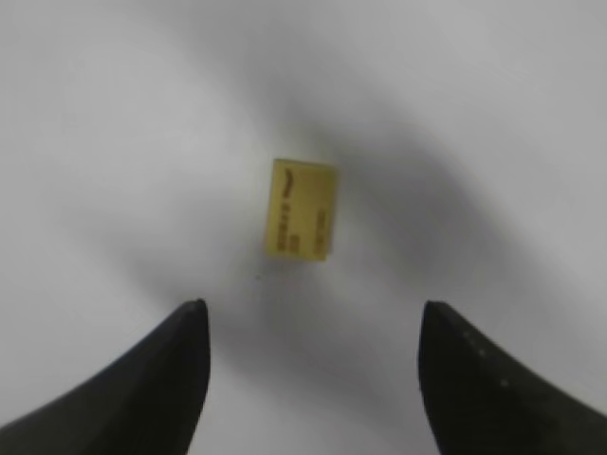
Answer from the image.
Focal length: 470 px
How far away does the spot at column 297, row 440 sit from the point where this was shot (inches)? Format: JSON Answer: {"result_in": 7.0}
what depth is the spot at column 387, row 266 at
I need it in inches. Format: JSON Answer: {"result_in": 6.7}
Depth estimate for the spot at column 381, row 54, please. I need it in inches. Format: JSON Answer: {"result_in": 6.2}
